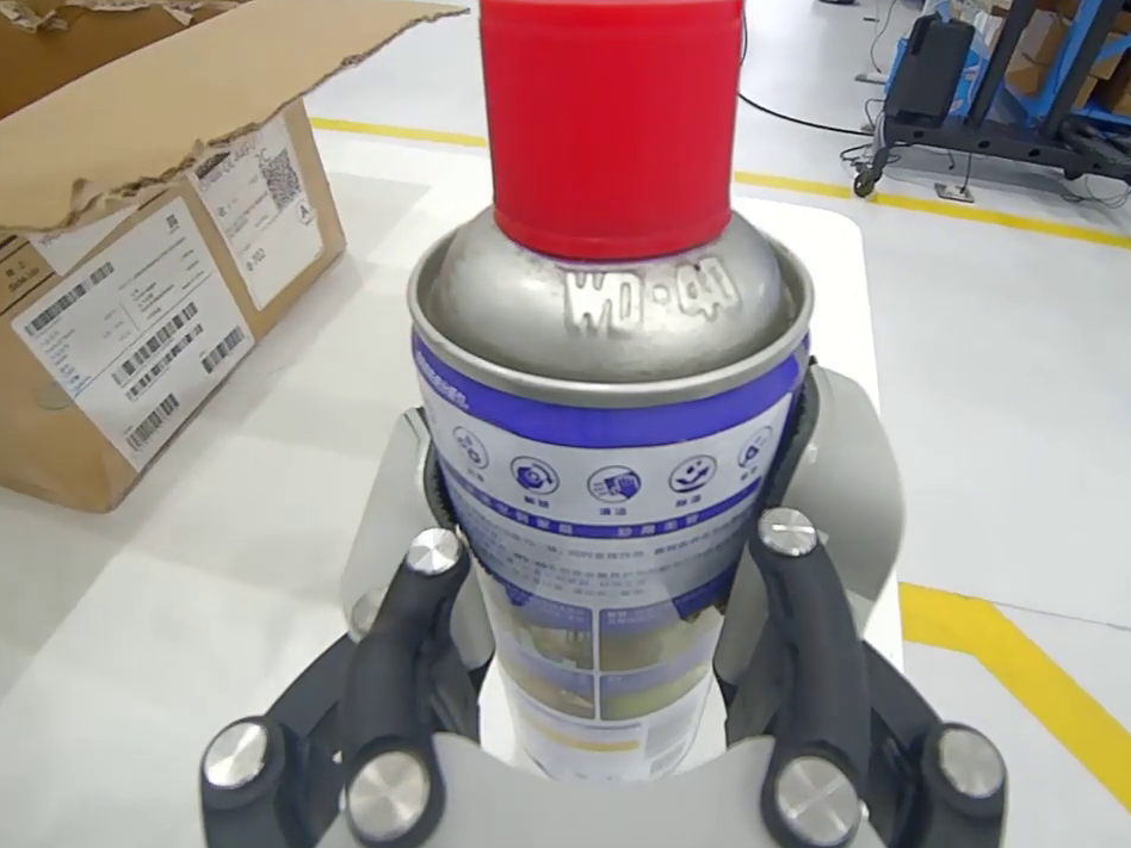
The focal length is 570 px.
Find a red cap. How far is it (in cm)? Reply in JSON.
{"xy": [613, 86], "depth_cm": 6.1}
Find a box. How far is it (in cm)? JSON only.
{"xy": [109, 204], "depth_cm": 12.9}
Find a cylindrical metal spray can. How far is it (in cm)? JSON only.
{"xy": [613, 339], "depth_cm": 6.9}
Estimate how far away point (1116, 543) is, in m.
0.980
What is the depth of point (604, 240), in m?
0.070
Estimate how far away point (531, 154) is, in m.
0.067
